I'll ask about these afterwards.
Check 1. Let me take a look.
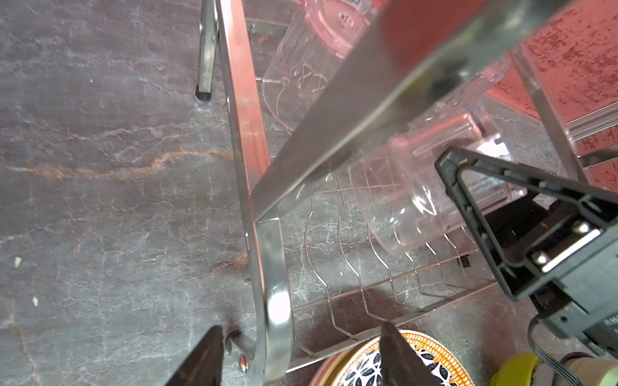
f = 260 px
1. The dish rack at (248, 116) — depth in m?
~0.122 m
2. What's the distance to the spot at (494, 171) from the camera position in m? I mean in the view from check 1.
~0.152 m
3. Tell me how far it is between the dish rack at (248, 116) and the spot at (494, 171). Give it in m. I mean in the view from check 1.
~0.137 m
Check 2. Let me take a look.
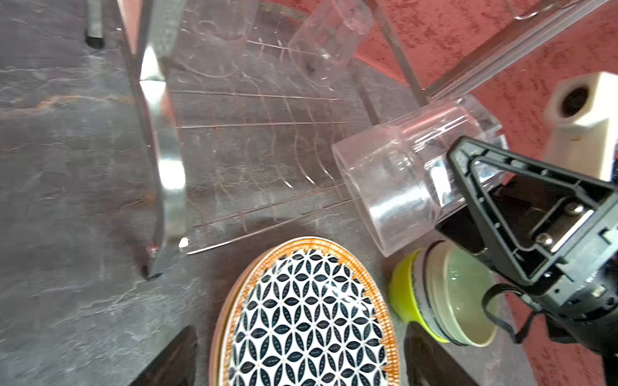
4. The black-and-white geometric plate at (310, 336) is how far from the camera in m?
~0.277 m
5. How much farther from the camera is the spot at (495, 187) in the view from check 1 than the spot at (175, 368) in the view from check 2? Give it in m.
0.096 m
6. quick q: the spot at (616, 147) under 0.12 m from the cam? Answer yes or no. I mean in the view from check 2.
No
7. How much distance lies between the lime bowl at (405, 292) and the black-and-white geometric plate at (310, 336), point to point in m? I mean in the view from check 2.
~0.141 m
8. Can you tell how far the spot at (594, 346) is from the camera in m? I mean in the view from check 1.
~0.167 m
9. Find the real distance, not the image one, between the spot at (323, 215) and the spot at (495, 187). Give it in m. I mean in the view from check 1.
~0.165 m
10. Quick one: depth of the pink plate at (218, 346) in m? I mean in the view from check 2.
~0.204 m
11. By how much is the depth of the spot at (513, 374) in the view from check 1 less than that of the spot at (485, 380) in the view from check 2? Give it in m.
0.165 m
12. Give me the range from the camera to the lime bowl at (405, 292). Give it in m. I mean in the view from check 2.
~0.346 m
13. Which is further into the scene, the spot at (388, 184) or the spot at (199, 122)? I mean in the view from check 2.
The spot at (199, 122)
